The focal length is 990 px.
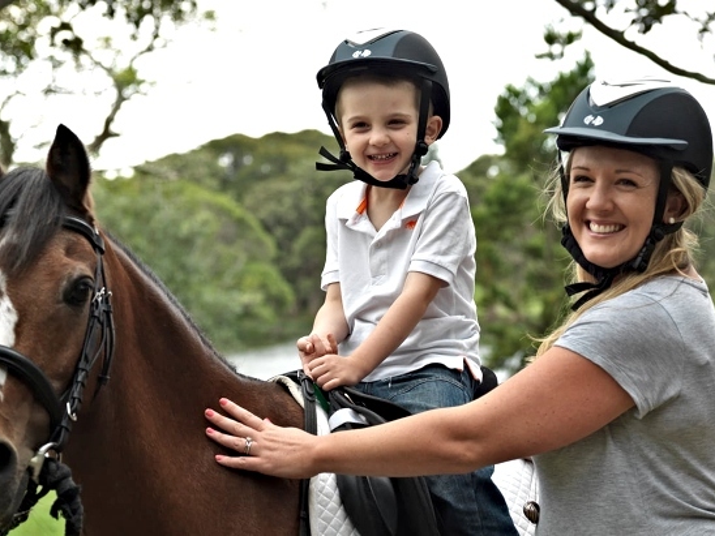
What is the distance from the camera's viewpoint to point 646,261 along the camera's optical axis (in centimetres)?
233

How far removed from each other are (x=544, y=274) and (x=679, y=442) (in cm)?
1650

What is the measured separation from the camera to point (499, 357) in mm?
17545

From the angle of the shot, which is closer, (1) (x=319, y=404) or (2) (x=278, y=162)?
(1) (x=319, y=404)

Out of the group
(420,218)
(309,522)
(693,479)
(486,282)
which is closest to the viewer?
(693,479)

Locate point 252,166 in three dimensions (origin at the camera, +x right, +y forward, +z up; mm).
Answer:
(-2663, 25045, 2580)

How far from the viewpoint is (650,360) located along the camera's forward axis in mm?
2116

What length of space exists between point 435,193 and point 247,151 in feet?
76.0

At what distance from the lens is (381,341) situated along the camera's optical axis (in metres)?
2.86

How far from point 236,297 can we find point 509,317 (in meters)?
5.21

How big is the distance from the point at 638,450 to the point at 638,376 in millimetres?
187

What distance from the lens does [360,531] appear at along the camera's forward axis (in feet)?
8.55

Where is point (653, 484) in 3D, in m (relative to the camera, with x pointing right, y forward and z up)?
(0.64, 2.16, -0.47)

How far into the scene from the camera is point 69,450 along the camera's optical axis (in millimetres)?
2332

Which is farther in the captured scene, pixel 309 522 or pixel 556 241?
pixel 556 241

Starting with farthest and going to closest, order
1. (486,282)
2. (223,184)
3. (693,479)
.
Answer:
(223,184) > (486,282) > (693,479)

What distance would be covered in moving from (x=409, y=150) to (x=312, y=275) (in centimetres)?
1741

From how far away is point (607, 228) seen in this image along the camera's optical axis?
235 centimetres

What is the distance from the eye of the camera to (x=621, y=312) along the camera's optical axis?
2159mm

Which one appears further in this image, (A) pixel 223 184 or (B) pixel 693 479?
(A) pixel 223 184

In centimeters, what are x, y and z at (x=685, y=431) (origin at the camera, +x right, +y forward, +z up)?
(71, 215, -35)

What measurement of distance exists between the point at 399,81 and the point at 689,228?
0.98 metres

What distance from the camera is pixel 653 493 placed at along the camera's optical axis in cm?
217
